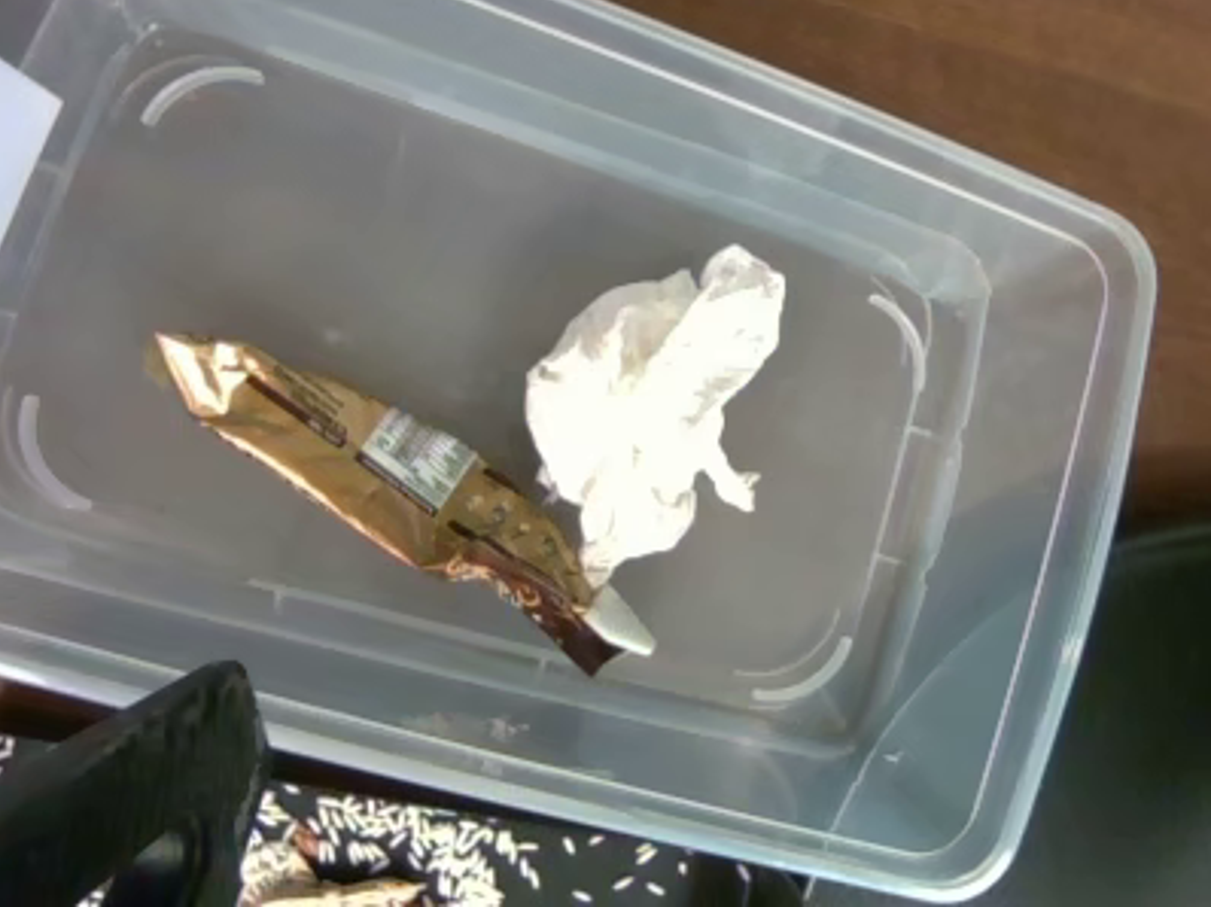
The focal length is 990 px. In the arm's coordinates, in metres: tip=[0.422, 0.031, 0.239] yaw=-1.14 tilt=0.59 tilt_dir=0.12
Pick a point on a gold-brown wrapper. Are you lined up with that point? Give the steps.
Gold-brown wrapper: pixel (372, 464)
Where the gripper would land: (605, 542)
Error right in the image ≈ -0.070 m
Error up in the image ≈ 0.023 m
Image right, in the arm's axes = (cos(yaw), sin(yaw)) = (cos(-1.14), sin(-1.14)) = (0.418, -0.909)
Image up, in the arm's axes = (-sin(yaw), cos(yaw)) = (0.909, 0.418)
Move = error right × image right + error up × image up = -0.070 × (0.418, -0.909) + 0.023 × (0.909, 0.418) = (-0.008, 0.073) m
New position = tip + move = (0.422, 0.031) + (-0.008, 0.073) = (0.414, 0.104) m
Length of the move = √((-0.008)² + 0.073²) = 0.073 m
Lined up (within 0.02 m)? 0.073 ≥ 0.02, so no
